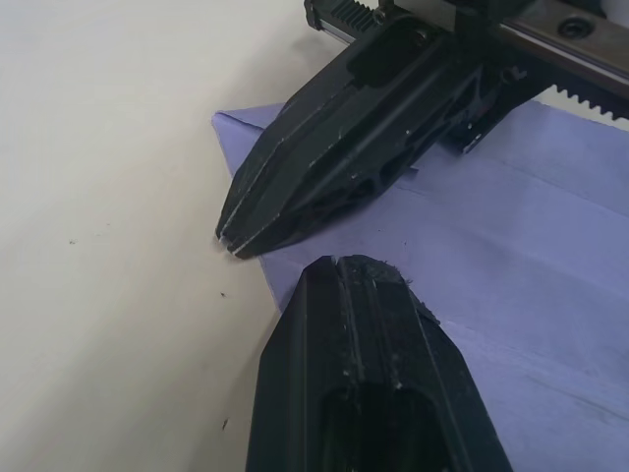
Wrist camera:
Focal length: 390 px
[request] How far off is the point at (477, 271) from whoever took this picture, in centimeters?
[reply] Roughly 10.1 cm.
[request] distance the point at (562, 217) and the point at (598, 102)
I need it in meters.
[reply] Roughly 0.041 m.
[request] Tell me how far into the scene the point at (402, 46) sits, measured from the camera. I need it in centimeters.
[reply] Roughly 9.3 cm.
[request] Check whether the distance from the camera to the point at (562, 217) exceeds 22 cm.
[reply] No.
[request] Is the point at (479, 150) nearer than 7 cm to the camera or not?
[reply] No.
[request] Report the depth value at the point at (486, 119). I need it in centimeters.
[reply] Roughly 11.4 cm.
